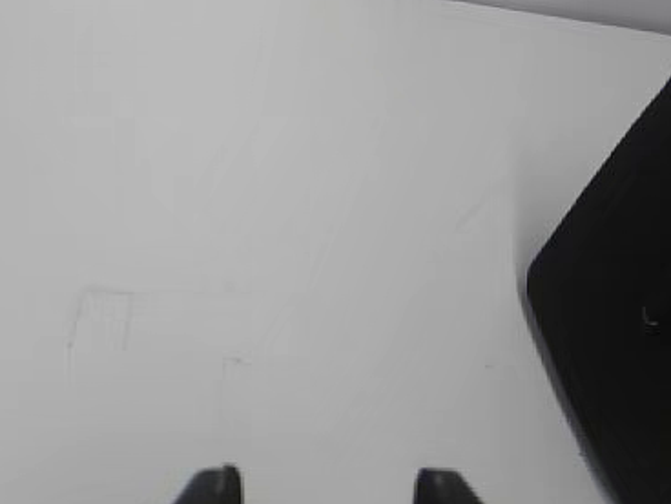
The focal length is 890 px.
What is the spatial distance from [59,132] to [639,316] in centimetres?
36.3

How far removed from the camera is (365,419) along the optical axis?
0.44 meters

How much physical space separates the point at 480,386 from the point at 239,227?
16.8 centimetres

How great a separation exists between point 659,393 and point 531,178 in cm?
21.6

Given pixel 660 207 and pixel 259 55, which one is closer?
pixel 660 207

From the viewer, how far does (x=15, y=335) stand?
44.8cm

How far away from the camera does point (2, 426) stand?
0.41 metres

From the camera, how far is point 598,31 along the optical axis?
73.7cm

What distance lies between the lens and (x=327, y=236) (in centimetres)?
53.1

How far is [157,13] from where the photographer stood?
68.0 cm

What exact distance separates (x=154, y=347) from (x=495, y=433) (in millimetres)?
178

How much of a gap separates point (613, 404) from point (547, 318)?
0.224 feet

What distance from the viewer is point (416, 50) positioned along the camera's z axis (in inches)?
27.12

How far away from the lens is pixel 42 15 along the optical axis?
0.66 meters

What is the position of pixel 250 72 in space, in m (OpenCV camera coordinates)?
(-0.060, -0.127, 0.641)

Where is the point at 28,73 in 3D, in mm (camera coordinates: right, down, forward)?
(-207, -119, 606)

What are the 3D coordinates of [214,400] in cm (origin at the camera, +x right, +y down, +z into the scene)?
(-6.0, 7.3, 43.7)

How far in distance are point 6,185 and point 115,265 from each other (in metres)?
0.09

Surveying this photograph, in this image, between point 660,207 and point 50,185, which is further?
point 50,185

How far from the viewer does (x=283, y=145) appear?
586 mm

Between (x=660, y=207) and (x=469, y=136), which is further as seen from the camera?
(x=469, y=136)
